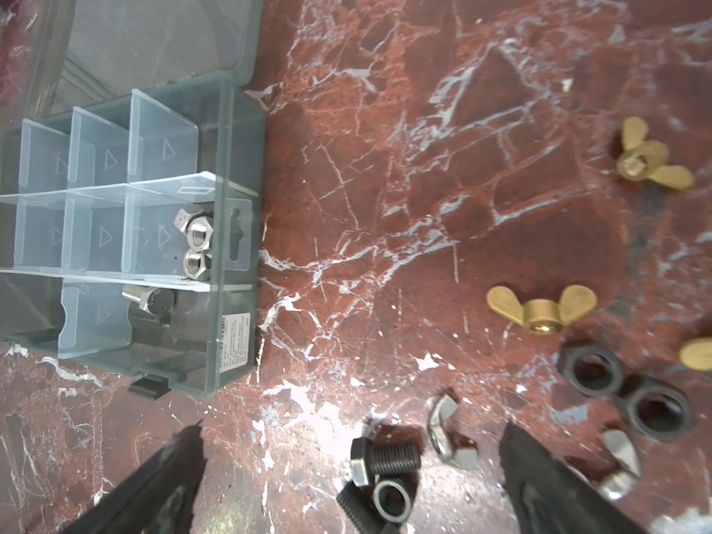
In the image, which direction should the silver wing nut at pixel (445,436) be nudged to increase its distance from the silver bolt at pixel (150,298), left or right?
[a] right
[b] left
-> [a] right
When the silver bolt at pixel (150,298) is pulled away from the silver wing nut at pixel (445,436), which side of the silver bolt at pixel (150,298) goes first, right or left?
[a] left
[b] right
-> [a] left
